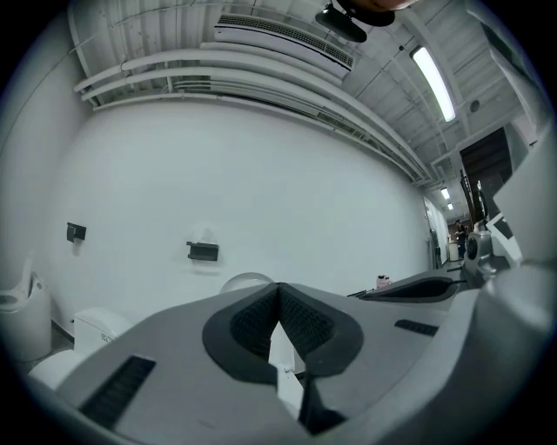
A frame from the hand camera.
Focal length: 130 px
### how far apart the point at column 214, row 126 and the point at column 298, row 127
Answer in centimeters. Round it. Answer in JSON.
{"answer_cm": 89}

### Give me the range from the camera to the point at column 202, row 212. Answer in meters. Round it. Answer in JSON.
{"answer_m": 0.76}

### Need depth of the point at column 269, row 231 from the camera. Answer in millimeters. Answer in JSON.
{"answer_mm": 871}

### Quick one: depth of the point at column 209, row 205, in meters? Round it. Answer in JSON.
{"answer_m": 0.79}

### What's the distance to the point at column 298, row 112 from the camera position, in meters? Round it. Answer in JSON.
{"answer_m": 1.30}

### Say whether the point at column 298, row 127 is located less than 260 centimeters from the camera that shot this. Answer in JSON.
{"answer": true}

